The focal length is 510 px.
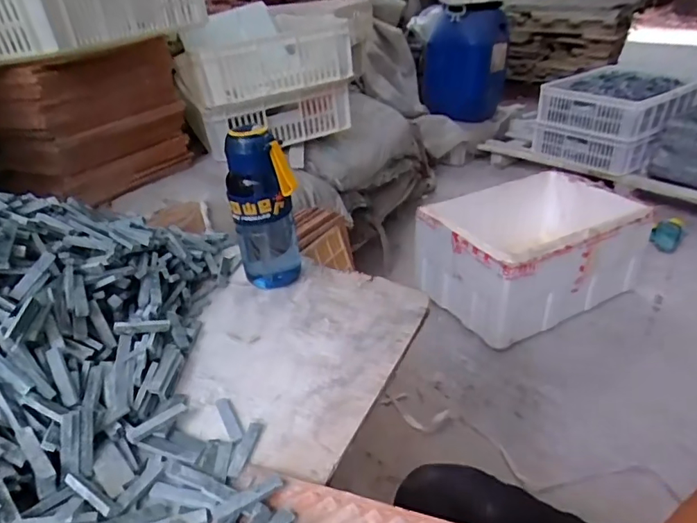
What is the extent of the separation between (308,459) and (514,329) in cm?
87.7

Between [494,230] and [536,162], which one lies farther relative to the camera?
[536,162]

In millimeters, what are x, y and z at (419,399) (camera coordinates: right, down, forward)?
(160, 310, 1141)

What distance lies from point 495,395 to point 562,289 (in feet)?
1.08

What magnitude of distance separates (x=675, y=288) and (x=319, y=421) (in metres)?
1.33

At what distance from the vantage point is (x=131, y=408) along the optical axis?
1.686 ft

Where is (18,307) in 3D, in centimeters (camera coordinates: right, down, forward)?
(-33.8, 4.7, 52.0)

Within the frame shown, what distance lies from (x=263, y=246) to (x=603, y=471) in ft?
2.51

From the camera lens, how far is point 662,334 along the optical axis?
1.32 meters

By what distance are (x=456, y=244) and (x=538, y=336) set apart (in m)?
0.32

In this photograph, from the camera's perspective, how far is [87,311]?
1.840ft

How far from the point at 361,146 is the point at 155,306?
3.715ft

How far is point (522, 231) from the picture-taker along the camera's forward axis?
1471mm

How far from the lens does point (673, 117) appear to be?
1.73 meters

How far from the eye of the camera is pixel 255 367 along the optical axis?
592mm

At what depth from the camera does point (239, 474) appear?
0.47 m

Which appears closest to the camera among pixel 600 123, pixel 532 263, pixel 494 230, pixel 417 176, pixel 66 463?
pixel 66 463

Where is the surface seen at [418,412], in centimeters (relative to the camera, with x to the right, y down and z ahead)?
(15.2, 32.7, 110.1)

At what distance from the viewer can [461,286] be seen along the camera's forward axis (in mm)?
1331

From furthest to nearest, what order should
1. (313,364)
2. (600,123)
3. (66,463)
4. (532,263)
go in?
1. (600,123)
2. (532,263)
3. (313,364)
4. (66,463)

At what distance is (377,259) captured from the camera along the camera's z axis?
165.5 cm
